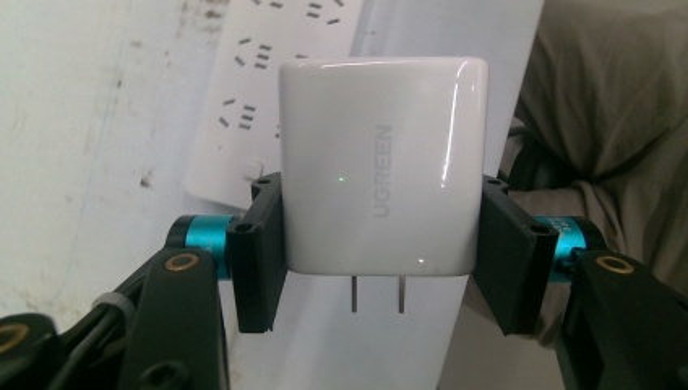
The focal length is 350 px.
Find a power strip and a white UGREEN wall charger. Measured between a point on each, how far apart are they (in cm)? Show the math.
Power strip: at (283, 30), depth ≈ 23.4 cm
White UGREEN wall charger: at (383, 117), depth ≈ 8.4 cm
Gap in the image plane ≈ 10.4 cm
Depth gap = 23.4 - 8.4 = 15.0 cm
Straight-line distance = sqrt(gap in the image plane^2 + depth gap^2) = sqrt(10.4^2 + 15.0^2) = 18.3 cm
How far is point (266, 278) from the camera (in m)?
0.077
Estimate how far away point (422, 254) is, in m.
0.091
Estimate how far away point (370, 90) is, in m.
0.083
